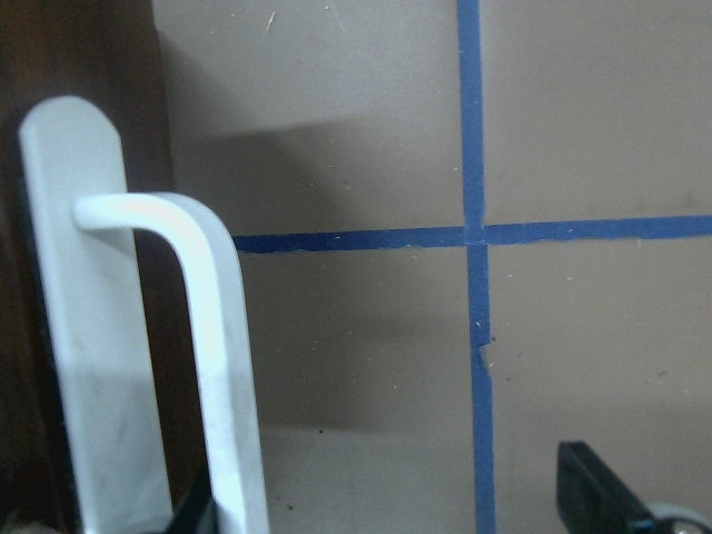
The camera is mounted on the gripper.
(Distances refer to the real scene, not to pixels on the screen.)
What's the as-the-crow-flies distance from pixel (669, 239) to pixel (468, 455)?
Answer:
143mm
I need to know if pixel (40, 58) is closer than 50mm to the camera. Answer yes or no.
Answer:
no
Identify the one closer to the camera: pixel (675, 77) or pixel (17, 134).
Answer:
pixel (17, 134)
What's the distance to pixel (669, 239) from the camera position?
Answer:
231mm
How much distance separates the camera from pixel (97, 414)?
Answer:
126mm
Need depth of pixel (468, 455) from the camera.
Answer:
267mm
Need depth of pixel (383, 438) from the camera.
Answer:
277mm
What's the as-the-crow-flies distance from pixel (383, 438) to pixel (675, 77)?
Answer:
222mm
